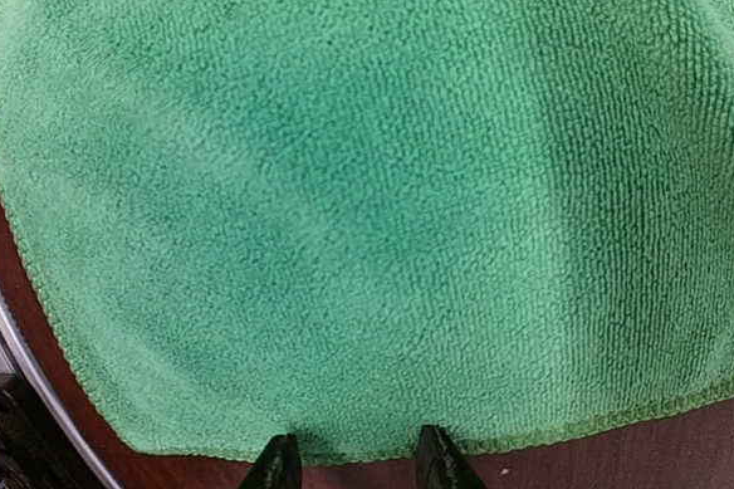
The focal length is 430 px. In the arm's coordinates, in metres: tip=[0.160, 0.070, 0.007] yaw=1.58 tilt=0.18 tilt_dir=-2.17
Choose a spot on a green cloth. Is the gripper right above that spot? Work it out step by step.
Green cloth: pixel (345, 187)
Where the gripper would land: (361, 444)
Gap right in the picture ≈ -0.002 m
Gap up in the picture ≈ 0.063 m
Picture right, in the arm's axes = (cos(yaw), sin(yaw)) = (cos(1.58), sin(1.58)) = (-0.009, 1.000)
Picture up, in the arm's axes = (-sin(yaw), cos(yaw)) = (-1.000, -0.009)
Move = gap right × picture right + gap up × picture up = -0.002 × (-0.009, 1.000) + 0.063 × (-1.000, -0.009) = (-0.063, -0.003) m
New position = tip + move = (0.160, 0.070) + (-0.063, -0.003) = (0.097, 0.067) m
Length of the move = √((-0.063)² + (-0.003)²) = 0.063 m
Lined up (within 0.02 m)? 0.063 ≥ 0.02, so no
